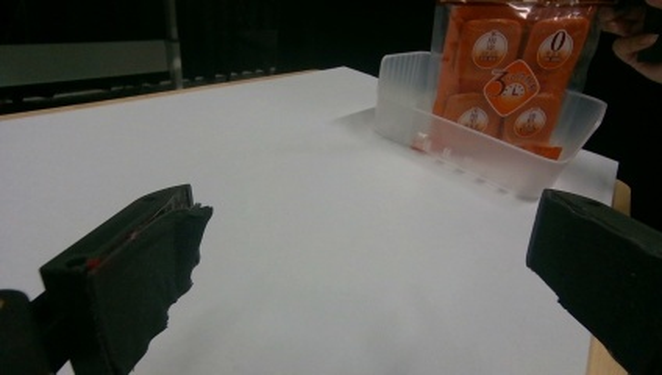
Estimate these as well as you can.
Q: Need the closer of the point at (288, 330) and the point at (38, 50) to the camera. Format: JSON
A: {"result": "point at (288, 330)"}
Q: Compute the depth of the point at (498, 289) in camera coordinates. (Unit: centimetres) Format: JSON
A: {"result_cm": 24.3}
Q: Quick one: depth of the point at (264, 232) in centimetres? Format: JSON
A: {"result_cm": 25.8}
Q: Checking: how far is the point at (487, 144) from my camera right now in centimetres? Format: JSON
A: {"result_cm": 35.1}
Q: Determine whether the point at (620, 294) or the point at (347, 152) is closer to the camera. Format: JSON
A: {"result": "point at (620, 294)"}
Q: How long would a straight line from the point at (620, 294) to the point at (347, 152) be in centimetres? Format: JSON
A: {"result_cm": 33.8}
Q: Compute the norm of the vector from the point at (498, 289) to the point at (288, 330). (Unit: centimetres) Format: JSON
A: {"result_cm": 15.4}
